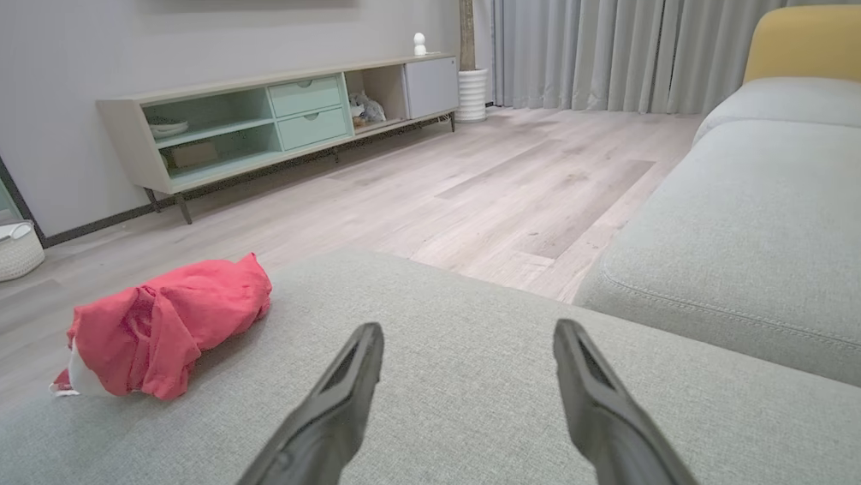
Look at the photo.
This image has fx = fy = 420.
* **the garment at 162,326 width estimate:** 9.0 centimeters
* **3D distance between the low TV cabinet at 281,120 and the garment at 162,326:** 197.6 centimeters
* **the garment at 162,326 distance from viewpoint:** 33.8 centimeters
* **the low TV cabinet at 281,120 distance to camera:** 199.3 centimeters
